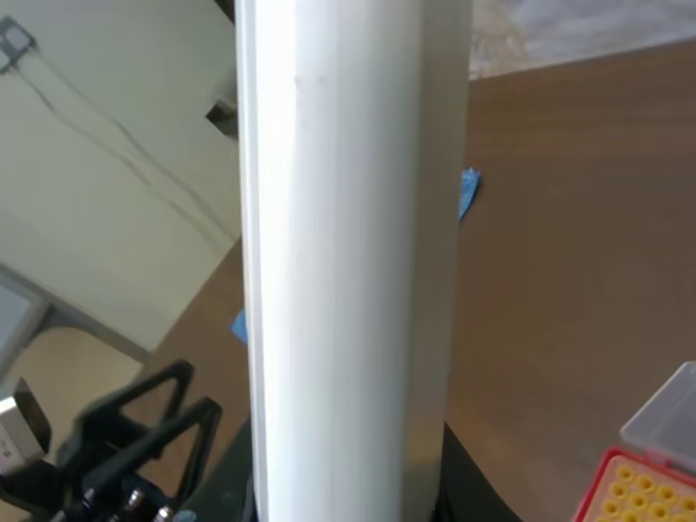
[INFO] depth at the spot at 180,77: 162.9 cm
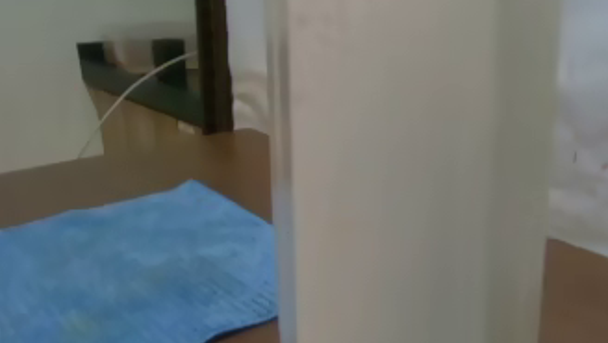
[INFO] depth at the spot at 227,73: 100.1 cm
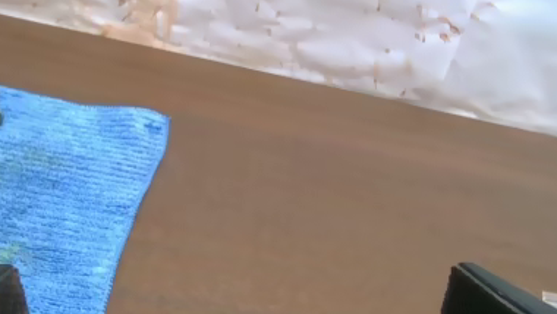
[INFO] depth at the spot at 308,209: 41.2 cm
